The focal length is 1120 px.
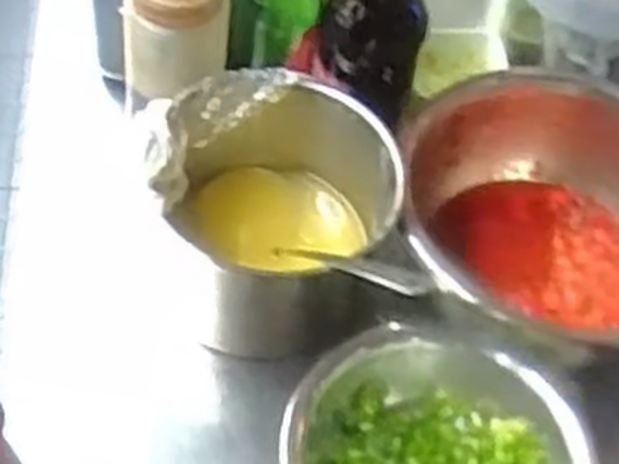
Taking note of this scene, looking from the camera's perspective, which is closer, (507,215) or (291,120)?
(291,120)

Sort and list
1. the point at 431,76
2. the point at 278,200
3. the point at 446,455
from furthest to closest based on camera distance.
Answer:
the point at 431,76, the point at 278,200, the point at 446,455

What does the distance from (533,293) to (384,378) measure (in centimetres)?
14.5

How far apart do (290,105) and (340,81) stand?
3.6 centimetres

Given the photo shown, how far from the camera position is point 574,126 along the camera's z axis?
75.6 centimetres

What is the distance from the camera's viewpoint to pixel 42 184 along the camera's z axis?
1.733m

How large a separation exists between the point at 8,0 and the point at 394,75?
4.925 feet

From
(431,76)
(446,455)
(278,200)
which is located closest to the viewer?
(446,455)

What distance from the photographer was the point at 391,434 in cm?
67.7

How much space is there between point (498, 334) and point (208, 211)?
0.729 ft

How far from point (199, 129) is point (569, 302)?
10.77 inches

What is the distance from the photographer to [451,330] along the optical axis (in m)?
0.679

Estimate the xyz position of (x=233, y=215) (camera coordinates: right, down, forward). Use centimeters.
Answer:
(-5.2, -1.1, 76.6)

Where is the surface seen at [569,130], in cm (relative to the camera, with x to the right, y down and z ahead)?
(17.4, -6.8, 75.9)

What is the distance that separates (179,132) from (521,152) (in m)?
0.245

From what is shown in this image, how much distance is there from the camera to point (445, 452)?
26.54 inches

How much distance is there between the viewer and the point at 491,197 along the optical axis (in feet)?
2.624

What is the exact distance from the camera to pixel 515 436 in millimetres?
672

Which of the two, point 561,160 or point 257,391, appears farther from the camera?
point 561,160

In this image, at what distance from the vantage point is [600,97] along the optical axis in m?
0.738

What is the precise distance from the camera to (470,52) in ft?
2.843

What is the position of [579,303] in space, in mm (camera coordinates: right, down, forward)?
(179, 47, 755)

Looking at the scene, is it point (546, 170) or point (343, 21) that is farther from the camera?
point (546, 170)
